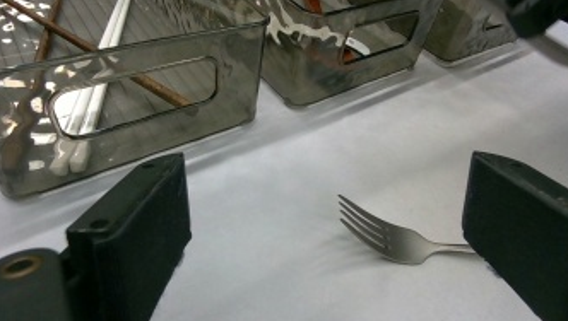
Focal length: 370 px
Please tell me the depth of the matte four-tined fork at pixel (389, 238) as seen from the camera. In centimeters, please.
20.9
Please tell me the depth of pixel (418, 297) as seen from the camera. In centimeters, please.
18.9
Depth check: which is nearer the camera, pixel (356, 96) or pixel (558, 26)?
pixel (356, 96)
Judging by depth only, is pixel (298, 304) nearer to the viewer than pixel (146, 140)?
yep
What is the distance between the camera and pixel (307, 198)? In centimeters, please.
22.2
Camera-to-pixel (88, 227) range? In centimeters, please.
6.5
